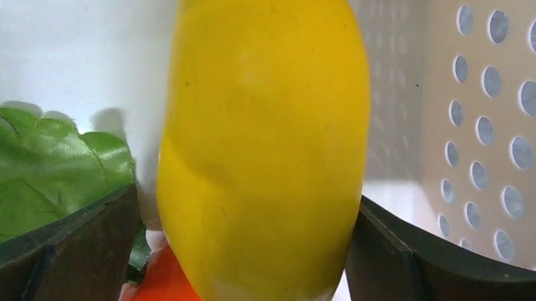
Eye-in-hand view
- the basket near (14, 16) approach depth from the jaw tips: 1.5 in.
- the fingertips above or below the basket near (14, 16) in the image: Below.
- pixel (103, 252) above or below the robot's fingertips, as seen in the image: Below.
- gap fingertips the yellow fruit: 2.4 in.
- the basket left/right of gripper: Left.
